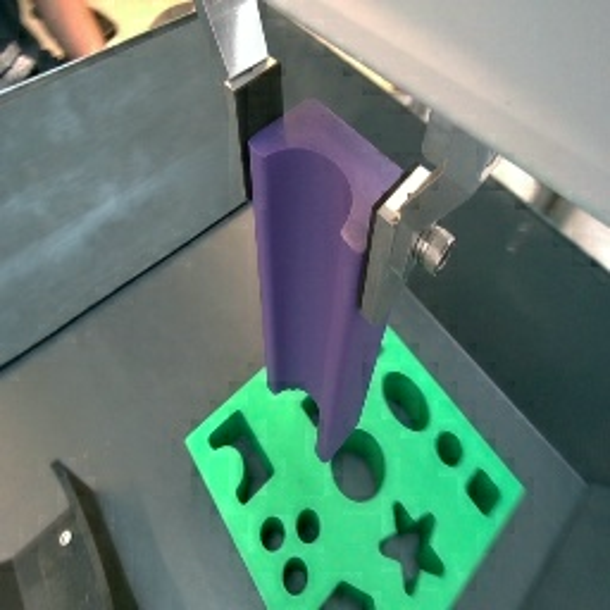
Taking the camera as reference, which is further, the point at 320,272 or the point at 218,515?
the point at 218,515

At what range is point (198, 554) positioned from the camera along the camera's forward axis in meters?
0.36

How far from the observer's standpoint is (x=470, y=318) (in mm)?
443

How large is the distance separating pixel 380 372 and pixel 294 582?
0.17 metres

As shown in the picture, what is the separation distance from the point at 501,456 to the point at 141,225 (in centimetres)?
49.0

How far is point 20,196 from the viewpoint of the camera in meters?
0.44

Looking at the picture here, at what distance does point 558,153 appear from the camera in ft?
0.21

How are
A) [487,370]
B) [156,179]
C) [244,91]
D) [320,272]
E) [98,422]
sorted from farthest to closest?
[156,179], [487,370], [98,422], [320,272], [244,91]

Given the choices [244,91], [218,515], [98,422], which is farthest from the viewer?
[98,422]

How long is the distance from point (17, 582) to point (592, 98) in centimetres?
46.6

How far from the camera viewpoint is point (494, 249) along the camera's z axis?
0.39 meters

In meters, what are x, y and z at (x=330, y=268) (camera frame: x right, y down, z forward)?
(0.014, -0.012, 0.167)

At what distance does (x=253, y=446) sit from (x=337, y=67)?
375mm

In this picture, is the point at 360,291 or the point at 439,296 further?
the point at 439,296

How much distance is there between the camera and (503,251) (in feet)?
1.27

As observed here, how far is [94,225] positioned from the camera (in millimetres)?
474

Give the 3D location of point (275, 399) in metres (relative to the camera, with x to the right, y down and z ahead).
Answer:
(-0.023, 0.072, 0.378)

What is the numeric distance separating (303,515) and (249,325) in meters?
0.20

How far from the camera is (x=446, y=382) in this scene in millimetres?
444

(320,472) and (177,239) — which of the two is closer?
(320,472)

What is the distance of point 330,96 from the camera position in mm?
515

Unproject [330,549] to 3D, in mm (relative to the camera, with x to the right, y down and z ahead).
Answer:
(27, 158, 318)
